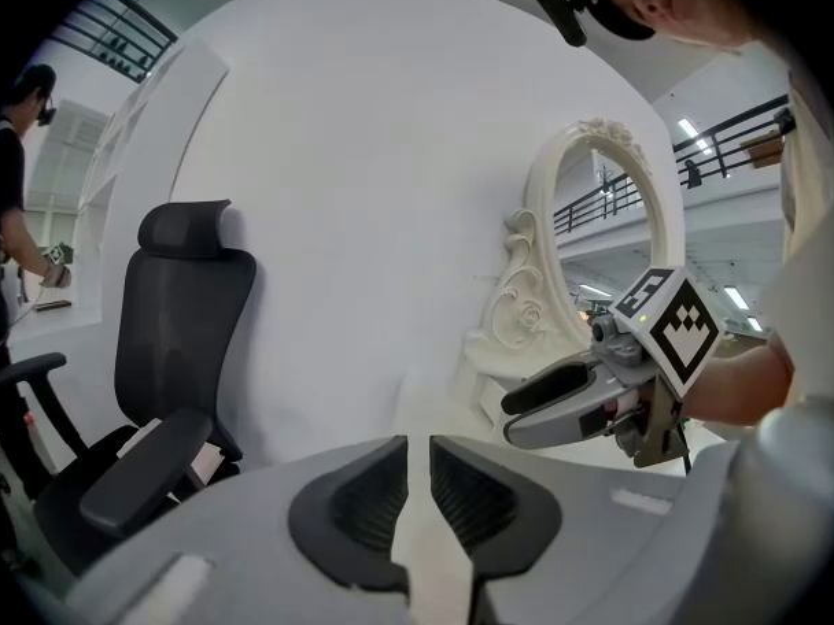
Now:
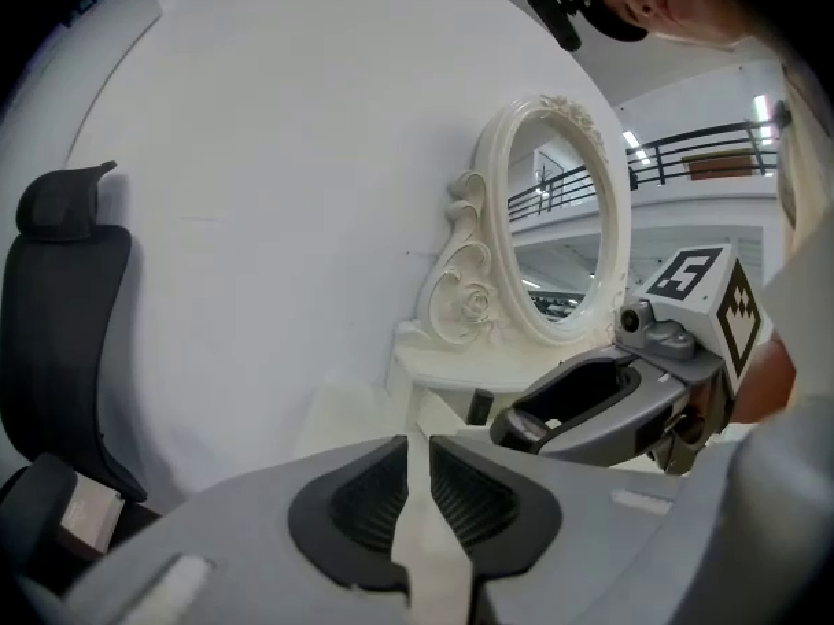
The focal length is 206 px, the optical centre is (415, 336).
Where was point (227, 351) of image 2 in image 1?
[335, 347]
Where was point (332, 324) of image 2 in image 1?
[417, 330]
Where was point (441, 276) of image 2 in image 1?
[501, 295]
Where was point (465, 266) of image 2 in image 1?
[521, 286]
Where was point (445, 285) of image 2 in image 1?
[504, 302]
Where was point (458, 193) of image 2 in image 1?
[514, 227]
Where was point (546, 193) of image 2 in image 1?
[610, 195]
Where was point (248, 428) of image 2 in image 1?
[343, 406]
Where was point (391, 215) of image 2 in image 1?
[461, 248]
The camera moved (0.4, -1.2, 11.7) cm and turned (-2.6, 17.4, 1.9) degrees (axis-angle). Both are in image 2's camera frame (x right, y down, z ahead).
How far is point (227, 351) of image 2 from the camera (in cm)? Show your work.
In image 1: (335, 347)
Lens distortion: too large to triangulate
Depth by eye ≈ 29.9 cm
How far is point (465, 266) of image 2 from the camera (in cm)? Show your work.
In image 1: (521, 286)
Lens distortion: too large to triangulate
Depth by eye ≈ 34.8 cm
